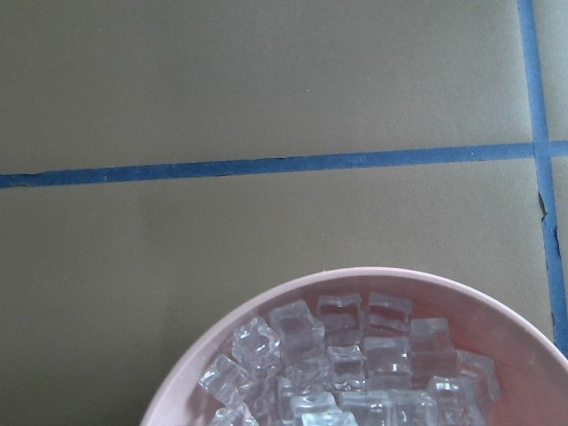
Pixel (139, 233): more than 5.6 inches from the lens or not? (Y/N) Y
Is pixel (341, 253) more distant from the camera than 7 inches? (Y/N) Y
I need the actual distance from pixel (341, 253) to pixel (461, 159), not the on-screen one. 4.0 inches
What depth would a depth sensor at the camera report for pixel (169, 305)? 10.5 inches
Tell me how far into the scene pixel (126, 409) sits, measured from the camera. 10.3 inches
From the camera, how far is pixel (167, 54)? 11.0 inches
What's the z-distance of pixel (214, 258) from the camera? 10.6 inches
